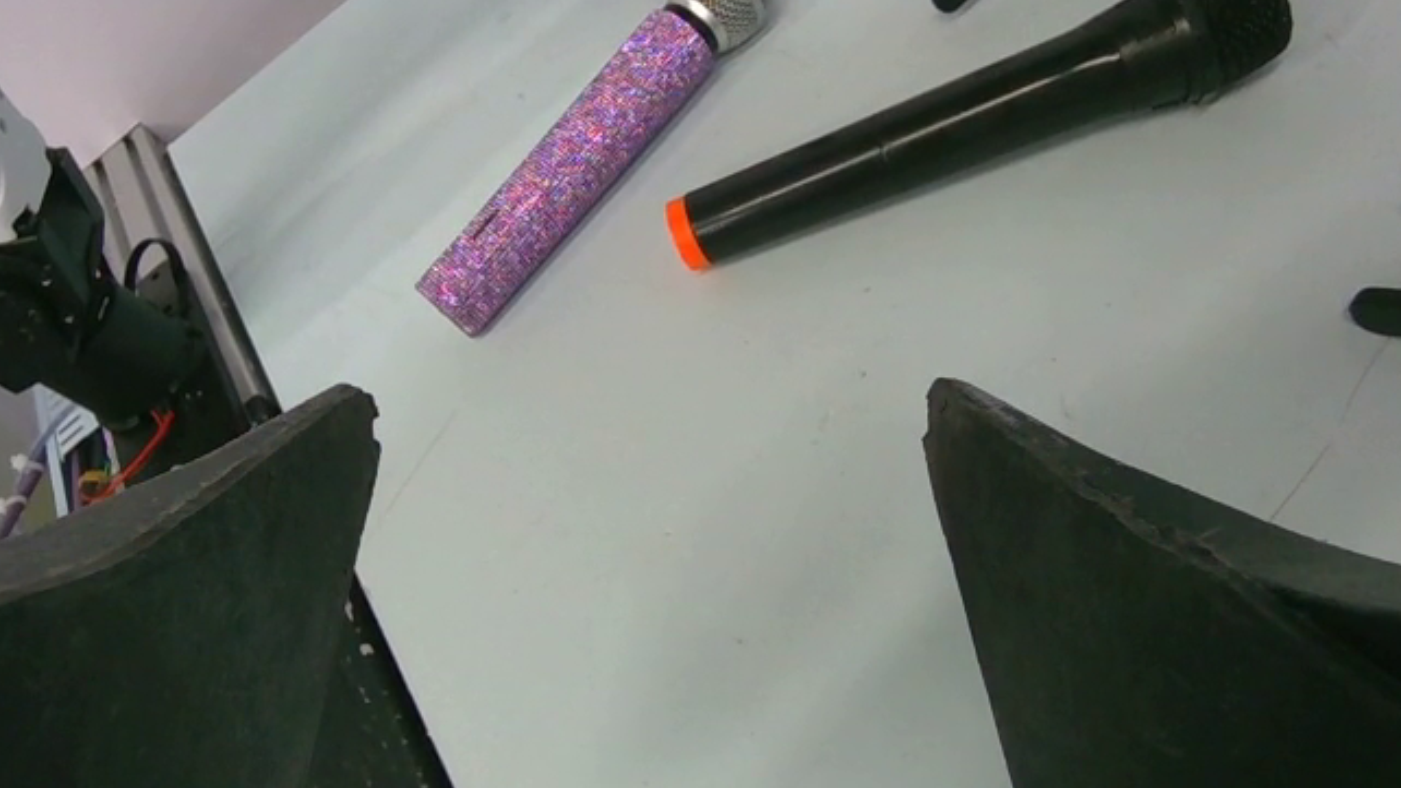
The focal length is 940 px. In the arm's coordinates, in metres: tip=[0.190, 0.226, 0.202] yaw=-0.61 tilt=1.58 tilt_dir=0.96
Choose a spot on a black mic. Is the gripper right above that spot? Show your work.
Black mic: at (1201, 27)
Going straight down, the gripper lands at: (905, 718)
Error right in the picture ≈ 0.150 m
Error up in the picture ≈ 0.200 m
Picture right, in the arm's axes = (cos(yaw), sin(yaw)) = (cos(-0.61), sin(-0.61)) = (0.820, -0.573)
Picture up, in the arm's axes = (-sin(yaw), cos(yaw)) = (0.573, 0.820)
Move = error right * picture right + error up * picture up = 0.150 * (0.820, -0.573) + 0.200 * (0.573, 0.820) = (0.238, 0.078) m
Target = tip + move = (0.190, 0.226) + (0.238, 0.078) = (0.428, 0.304) m
Length of the move = sqrt(0.238^2 + 0.078^2) = 0.250 m
Lined up (within 0.02 m)? 0.250 >= 0.02, so no
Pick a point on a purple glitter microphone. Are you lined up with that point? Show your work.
Purple glitter microphone: at (712, 14)
Going straight down, the gripper lands at: (905, 718)
Error right in the picture ≈ -0.030 m
Error up in the picture ≈ 0.317 m
Picture right, in the arm's axes = (cos(yaw), sin(yaw)) = (cos(-0.61), sin(-0.61)) = (0.820, -0.573)
Picture up, in the arm's axes = (-sin(yaw), cos(yaw)) = (0.573, 0.820)
Move = error right * picture right + error up * picture up = -0.030 * (0.820, -0.573) + 0.317 * (0.573, 0.820) = (0.157, 0.277) m
Target = tip + move = (0.190, 0.226) + (0.157, 0.277) = (0.347, 0.503) m
Length of the move = sqrt(0.157^2 + 0.277^2) = 0.318 m
Lined up (within 0.02 m)? 0.318 >= 0.02, so no
